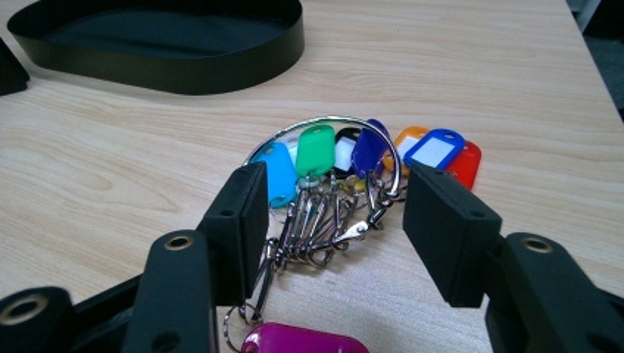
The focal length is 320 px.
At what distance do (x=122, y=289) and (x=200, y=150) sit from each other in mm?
143

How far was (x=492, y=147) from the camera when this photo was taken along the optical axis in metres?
0.189

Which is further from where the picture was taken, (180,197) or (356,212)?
(180,197)

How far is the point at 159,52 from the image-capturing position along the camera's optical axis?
300 mm

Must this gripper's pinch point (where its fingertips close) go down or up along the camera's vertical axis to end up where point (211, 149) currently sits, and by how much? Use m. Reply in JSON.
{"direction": "up", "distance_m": 0.024}

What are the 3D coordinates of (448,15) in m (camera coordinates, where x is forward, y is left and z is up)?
(0.327, -0.141, 0.166)

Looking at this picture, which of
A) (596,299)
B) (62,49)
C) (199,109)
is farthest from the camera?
(62,49)

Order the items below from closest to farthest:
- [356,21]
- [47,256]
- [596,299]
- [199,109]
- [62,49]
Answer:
[596,299], [47,256], [199,109], [62,49], [356,21]

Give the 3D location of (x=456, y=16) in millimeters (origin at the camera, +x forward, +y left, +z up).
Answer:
(324, -148, 163)

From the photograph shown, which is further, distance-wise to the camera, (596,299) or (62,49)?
(62,49)

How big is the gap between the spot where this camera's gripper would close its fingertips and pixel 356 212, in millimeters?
45

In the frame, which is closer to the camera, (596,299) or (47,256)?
(596,299)

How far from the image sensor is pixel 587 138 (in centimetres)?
19.0

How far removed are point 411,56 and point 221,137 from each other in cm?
17.4

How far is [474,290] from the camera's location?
7.5 centimetres

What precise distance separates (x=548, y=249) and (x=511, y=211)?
105mm

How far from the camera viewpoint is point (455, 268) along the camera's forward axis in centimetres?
7.5

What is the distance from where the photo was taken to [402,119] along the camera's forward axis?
21.2 centimetres

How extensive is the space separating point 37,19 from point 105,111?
19.9 cm

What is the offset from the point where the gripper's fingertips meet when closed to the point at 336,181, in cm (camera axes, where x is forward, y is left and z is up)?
(4.7, -0.3, 0.4)

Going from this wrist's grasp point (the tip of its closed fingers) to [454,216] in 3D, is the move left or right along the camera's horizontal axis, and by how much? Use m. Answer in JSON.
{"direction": "right", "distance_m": 0.025}

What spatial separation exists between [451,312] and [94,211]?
18.1cm

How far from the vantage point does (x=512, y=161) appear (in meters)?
0.180

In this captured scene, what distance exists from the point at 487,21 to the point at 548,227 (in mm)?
248

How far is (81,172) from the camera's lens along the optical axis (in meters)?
0.193

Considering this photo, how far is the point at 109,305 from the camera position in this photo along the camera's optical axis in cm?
6.4

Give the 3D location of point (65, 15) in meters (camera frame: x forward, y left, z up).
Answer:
(0.356, 0.275, 0.180)
